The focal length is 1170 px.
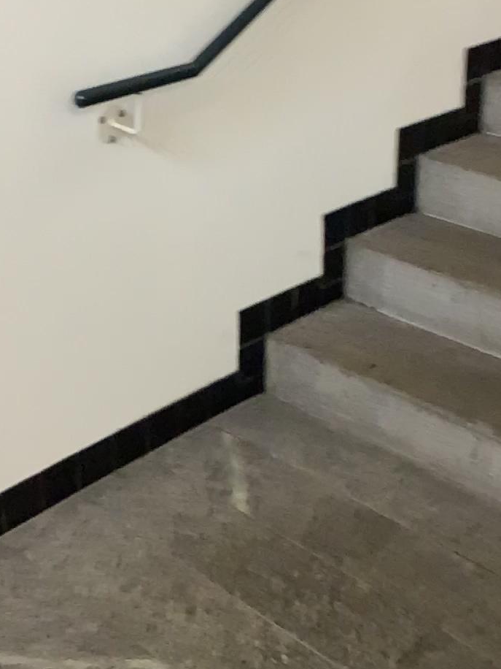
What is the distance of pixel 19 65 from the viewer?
6.87 feet

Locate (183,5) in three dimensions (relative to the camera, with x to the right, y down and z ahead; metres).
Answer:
(-0.14, -0.68, 2.35)

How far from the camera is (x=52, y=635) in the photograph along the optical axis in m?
2.16

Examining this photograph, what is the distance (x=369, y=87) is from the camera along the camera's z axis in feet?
9.57

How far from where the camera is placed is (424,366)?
9.02ft

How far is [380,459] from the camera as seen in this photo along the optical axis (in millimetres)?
2672

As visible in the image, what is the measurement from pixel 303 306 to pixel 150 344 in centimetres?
49

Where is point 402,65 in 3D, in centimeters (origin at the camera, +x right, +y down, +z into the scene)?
(40, -70, 299)

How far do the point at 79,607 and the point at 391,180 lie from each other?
1457 millimetres

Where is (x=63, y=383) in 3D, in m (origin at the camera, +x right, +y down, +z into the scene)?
(-0.39, 0.10, 2.45)

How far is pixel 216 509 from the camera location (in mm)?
2504

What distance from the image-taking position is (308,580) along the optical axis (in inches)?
90.5

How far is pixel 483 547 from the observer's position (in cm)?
239

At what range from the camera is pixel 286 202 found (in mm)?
2807
